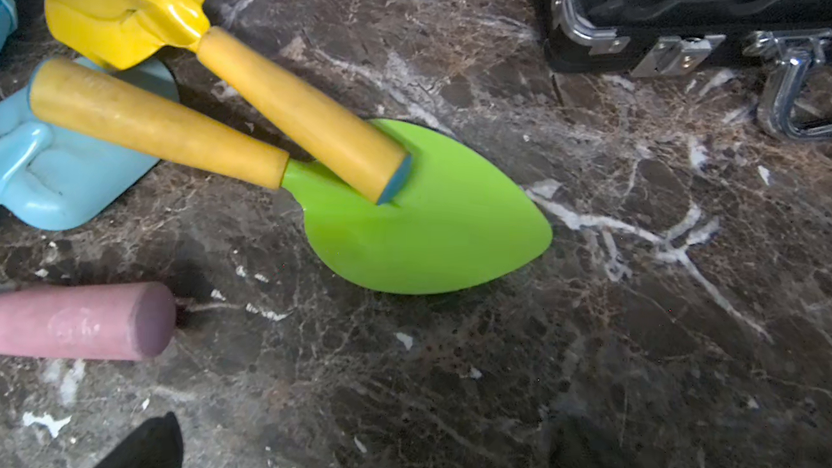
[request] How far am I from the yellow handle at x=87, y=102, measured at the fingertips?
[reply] approx. 6.1 in
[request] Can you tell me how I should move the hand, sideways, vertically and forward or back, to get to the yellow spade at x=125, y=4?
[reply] left: 4.2 in, up: 2.8 in and forward: 5.7 in
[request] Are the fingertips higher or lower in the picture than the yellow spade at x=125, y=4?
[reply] lower
